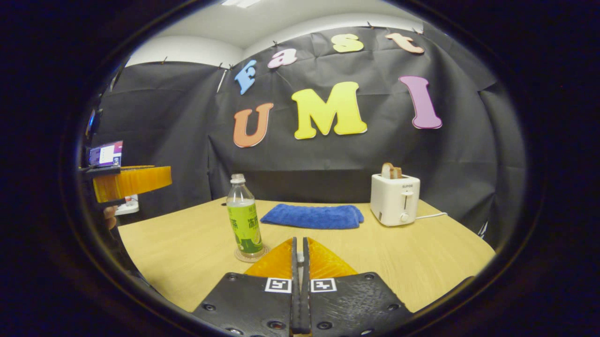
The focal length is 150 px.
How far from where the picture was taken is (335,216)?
1.738 feet

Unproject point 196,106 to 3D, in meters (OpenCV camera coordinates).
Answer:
(-0.724, -0.627, 0.808)

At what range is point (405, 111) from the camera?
1.526 ft

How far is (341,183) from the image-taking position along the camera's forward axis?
696 millimetres

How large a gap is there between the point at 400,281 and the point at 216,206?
891mm

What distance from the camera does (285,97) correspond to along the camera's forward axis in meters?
0.764

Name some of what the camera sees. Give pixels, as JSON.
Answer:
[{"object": "table", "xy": [436, 252]}]

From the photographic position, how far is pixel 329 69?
61.2cm

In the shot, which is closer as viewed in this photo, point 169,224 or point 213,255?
point 213,255

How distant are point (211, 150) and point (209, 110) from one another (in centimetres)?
35.6

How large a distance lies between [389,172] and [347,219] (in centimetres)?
23.4

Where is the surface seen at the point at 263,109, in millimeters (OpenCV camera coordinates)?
(-205, -515, 838)

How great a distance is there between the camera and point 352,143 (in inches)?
24.97

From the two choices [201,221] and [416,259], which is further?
[201,221]

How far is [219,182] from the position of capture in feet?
3.484

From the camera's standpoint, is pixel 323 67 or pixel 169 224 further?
pixel 323 67

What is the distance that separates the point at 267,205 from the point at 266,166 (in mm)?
244

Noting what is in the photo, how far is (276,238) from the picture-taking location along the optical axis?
43.2cm
